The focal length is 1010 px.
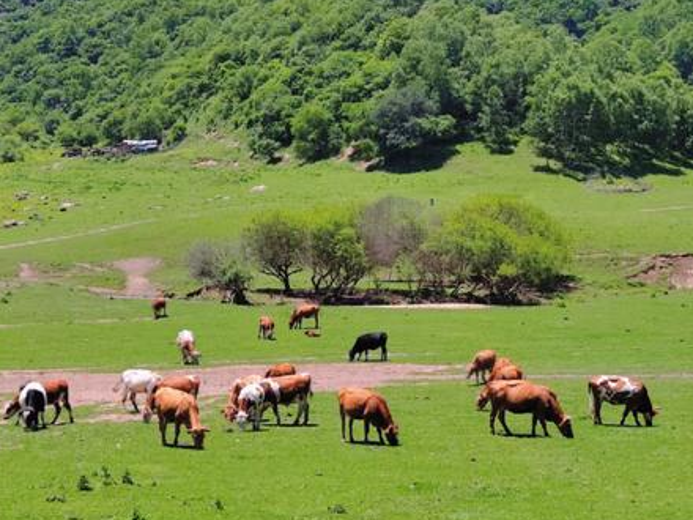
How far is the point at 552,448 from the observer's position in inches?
1044

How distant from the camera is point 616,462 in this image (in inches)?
976

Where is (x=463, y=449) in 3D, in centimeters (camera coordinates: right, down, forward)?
(299, 485, 2627)

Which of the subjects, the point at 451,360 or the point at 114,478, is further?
the point at 451,360

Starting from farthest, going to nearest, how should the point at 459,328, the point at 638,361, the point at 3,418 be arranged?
the point at 459,328 → the point at 638,361 → the point at 3,418

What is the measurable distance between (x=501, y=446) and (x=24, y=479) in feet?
39.3

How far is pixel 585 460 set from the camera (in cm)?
2491

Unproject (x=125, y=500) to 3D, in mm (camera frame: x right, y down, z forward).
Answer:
(-4560, 4943, 20941)

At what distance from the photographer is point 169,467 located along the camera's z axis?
24.4 m

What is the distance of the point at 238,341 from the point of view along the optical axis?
54112mm

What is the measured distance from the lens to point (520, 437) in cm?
2837

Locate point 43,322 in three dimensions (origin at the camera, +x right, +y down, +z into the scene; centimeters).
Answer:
(-1864, 383, 6187)

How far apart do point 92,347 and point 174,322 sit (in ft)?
38.3

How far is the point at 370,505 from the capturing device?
20648 millimetres

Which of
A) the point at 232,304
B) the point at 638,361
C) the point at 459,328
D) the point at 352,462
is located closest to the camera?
the point at 352,462

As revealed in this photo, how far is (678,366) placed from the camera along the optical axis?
4386 centimetres

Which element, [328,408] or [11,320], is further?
[11,320]

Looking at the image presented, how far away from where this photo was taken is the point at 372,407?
2747 cm

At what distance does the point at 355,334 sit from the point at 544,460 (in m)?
33.0

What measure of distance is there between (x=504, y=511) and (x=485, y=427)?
9.70m

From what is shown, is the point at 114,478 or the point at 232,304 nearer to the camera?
the point at 114,478

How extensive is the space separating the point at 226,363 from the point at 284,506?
2567 cm

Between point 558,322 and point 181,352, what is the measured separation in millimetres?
25688
